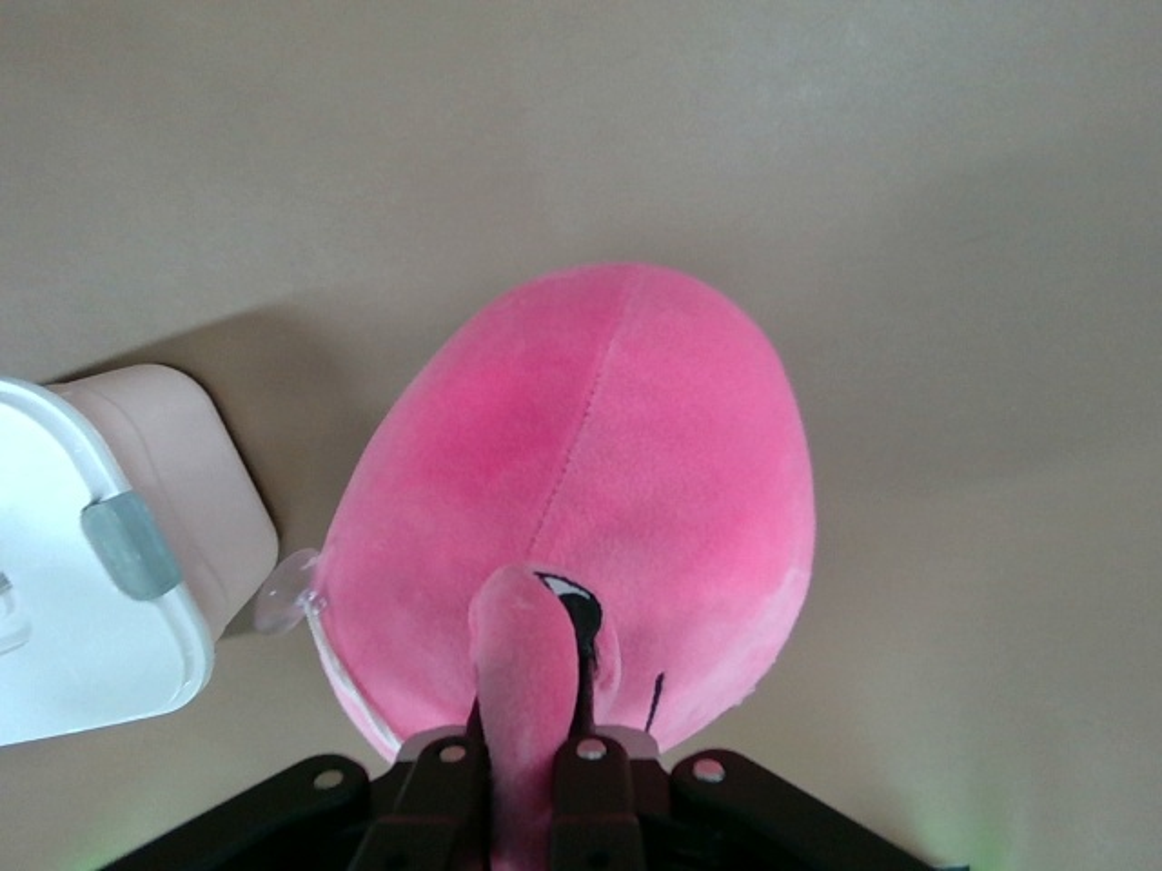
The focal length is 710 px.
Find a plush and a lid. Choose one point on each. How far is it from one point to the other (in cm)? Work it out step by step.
Plush: pixel (600, 440), depth: about 16.4 cm
Lid: pixel (106, 645), depth: about 44.0 cm
Offset across the image: about 33.3 cm
Depth offset = 44.0 - 16.4 = 27.6 cm
Total distance = sqrt(offset across the image^2 + depth offset^2) = sqrt(33.3^2 + 27.6^2) = 43.3 cm
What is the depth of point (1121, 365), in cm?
42.9
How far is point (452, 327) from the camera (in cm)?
48.6
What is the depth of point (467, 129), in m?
0.437
